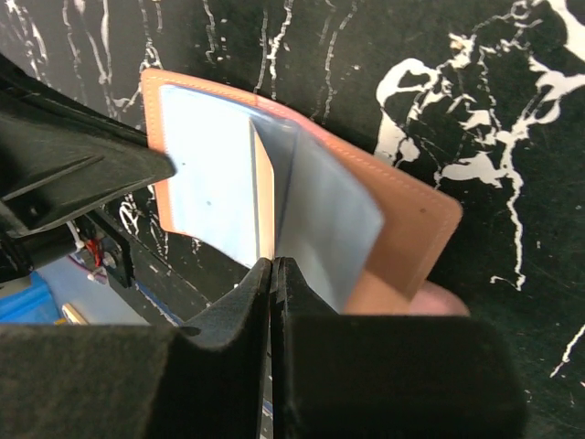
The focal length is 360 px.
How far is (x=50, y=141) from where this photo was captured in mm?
168

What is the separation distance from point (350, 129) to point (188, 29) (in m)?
0.099

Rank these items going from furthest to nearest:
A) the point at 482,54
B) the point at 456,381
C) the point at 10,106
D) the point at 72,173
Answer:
1. the point at 72,173
2. the point at 10,106
3. the point at 482,54
4. the point at 456,381

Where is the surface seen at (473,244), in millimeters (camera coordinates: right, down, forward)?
(67, 8, 133)

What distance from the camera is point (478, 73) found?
4.29 inches

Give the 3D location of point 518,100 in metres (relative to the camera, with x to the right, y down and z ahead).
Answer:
(0.067, -0.036, 0.106)

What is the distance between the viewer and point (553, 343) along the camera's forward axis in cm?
13.0

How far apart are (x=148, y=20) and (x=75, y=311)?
60.3 cm

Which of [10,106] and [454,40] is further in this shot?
[10,106]

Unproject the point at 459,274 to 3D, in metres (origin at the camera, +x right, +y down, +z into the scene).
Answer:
(0.066, 0.021, 0.142)

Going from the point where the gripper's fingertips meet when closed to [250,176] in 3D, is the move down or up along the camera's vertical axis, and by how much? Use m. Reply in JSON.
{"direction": "up", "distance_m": 0.039}

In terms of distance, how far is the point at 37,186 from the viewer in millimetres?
174

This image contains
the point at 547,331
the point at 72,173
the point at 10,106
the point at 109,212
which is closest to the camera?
the point at 547,331

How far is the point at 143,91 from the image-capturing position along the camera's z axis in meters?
0.178

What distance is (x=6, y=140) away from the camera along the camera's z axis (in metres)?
0.162

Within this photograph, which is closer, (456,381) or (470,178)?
(456,381)

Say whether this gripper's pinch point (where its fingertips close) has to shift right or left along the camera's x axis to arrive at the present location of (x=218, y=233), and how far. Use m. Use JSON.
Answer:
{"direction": "left", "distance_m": 0.036}

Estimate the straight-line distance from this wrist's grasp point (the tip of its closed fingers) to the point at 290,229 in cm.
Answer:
2.8

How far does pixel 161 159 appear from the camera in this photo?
0.628 ft

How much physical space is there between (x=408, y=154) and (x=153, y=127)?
0.129 m

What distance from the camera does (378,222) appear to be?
5.39 inches

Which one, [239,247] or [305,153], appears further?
[239,247]

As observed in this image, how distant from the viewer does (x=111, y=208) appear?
1.094ft

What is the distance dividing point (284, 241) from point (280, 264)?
0.041 metres

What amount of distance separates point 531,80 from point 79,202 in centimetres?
20.6

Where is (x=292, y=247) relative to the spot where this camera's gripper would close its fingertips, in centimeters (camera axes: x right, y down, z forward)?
(0.8, -0.5, 2.6)

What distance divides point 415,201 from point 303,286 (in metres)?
0.055
